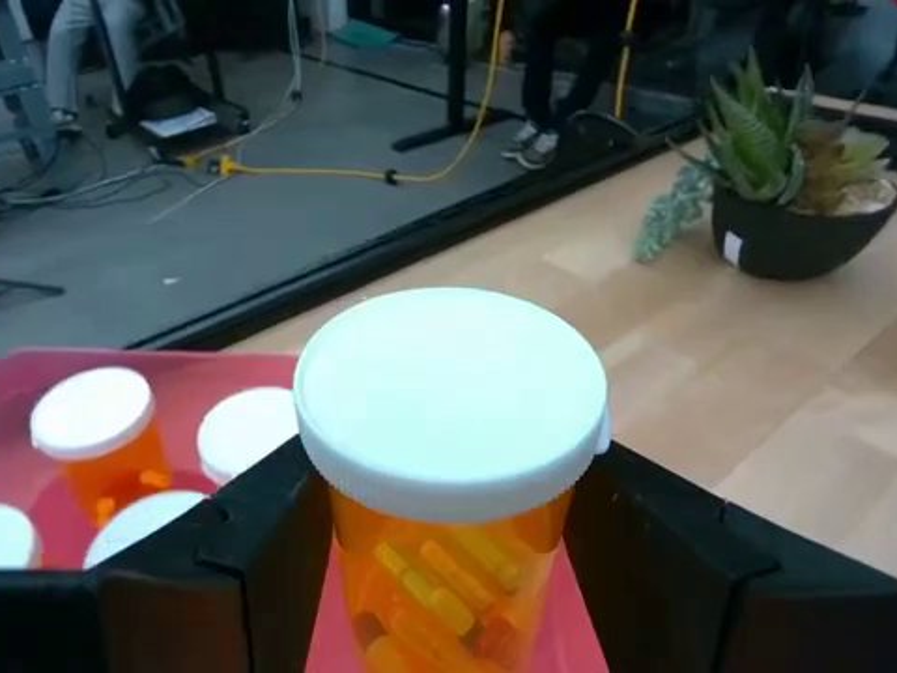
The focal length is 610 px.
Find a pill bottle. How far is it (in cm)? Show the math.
Location: (451, 386)
Endpoints: (329, 484), (579, 476)
Size in the image = sqrt((579 - 329)^2 + (484 - 476)^2) = 250 px
Real size: about 3.2 cm
Depth = focal length * real size / size in the image = 610 * 3.2 / 250 = 7.8 cm
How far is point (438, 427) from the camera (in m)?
0.08
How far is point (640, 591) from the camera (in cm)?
7.3
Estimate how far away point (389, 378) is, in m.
0.09
